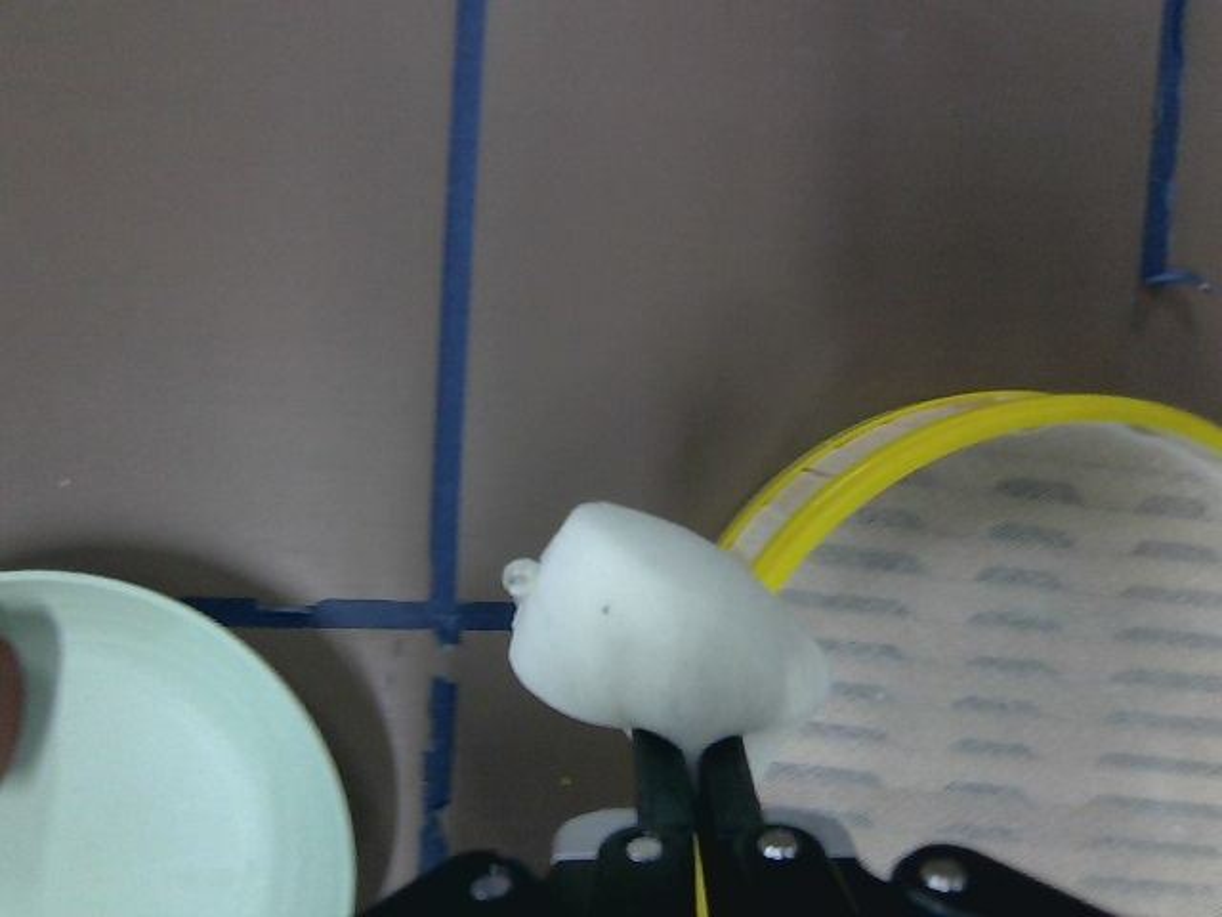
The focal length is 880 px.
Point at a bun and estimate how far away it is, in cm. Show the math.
Pixel: (659, 640)
Edge pixels: (630, 731), (700, 537)
Size in pixels = √((700 − 630)² + (731 − 537)²) = 206 px
Actual size ≈ 4.3 cm
Distance from the camera = focal length × actual size ÷ size in pixels = 880 × 4.3 ÷ 206 = 18.4 cm
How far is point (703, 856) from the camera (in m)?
0.129
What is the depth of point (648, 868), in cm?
11.0
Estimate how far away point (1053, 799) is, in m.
0.293
